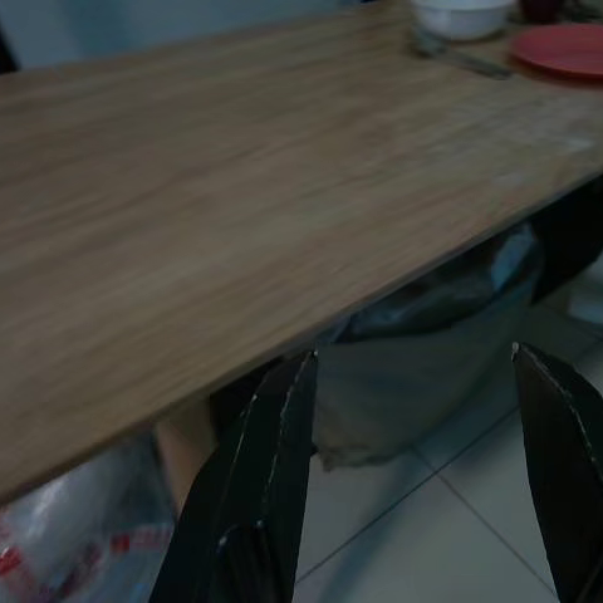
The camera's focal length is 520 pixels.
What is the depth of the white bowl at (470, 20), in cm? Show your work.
True span ≈ 12.3 cm
Opposite edges: (417, 20), (505, 20)
Apparent span = 505 − 417 = 88 px
Distance = focal length × true span / apparent span = 520 × 12.3 / 88 = 72.7 cm
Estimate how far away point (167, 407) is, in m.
0.232
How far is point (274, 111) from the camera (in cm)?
50.8
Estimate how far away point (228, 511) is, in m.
0.067
